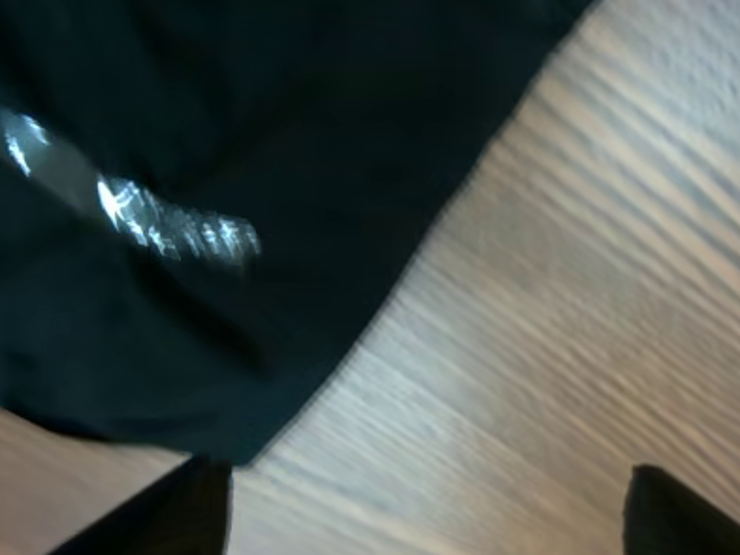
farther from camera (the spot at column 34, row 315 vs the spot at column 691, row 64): The spot at column 34, row 315.
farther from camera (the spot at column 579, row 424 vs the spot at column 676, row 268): The spot at column 579, row 424.
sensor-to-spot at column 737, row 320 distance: 17.2 cm.
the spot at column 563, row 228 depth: 16.8 cm.
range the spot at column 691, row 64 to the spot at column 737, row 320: 7.7 cm.
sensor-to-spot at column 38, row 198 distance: 18.8 cm.
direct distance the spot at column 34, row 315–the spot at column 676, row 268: 19.8 cm.
